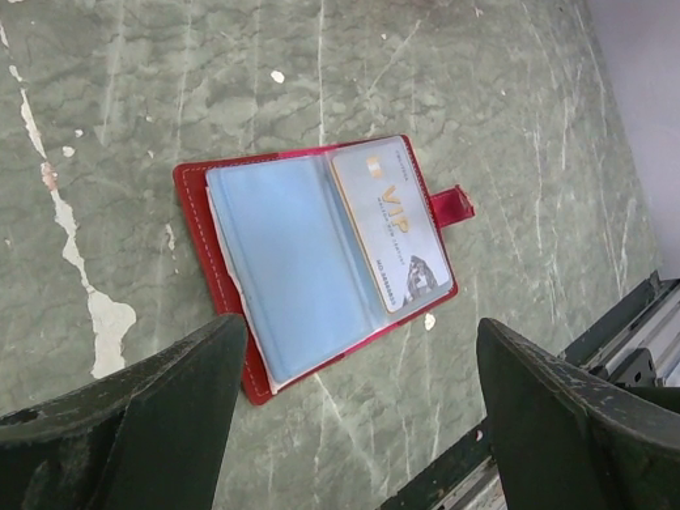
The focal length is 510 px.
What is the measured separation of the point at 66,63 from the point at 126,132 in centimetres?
3.2

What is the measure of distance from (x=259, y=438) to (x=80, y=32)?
0.591ft

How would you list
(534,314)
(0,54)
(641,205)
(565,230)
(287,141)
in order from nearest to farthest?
(0,54) < (287,141) < (534,314) < (565,230) < (641,205)

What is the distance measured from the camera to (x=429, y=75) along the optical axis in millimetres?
349

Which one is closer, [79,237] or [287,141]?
[79,237]

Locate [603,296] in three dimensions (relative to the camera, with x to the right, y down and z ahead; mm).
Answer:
(244, 38, 461)

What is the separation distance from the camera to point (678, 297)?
23.16 inches

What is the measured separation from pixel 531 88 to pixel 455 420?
302 millimetres

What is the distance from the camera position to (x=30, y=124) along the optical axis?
0.19m

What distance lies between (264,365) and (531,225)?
269mm

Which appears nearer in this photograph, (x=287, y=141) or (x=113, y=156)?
(x=113, y=156)

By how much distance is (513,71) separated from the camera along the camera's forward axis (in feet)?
1.41

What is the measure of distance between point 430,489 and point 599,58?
51.5 centimetres

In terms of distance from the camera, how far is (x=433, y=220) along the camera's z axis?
0.31 meters

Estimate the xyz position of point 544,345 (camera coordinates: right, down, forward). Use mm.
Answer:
(155, 69, 378)

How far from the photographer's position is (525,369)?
0.10m

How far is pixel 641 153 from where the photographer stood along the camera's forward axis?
1.958 feet

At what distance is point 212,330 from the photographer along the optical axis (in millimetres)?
130

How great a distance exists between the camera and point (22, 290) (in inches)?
6.96

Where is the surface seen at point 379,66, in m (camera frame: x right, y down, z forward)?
(0.025, -0.117, 0.317)

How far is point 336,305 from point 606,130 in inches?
17.46

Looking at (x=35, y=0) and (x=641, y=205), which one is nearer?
(x=35, y=0)

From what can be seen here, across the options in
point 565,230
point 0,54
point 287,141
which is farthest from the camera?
point 565,230
